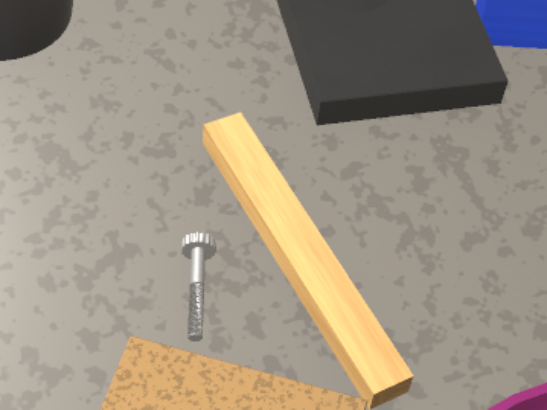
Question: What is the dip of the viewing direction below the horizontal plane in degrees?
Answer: 53°

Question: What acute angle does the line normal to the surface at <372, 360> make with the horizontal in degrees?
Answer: 90°

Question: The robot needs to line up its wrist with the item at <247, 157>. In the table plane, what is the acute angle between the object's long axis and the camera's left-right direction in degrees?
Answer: 62°

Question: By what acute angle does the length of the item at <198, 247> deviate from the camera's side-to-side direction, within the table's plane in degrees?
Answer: 90°

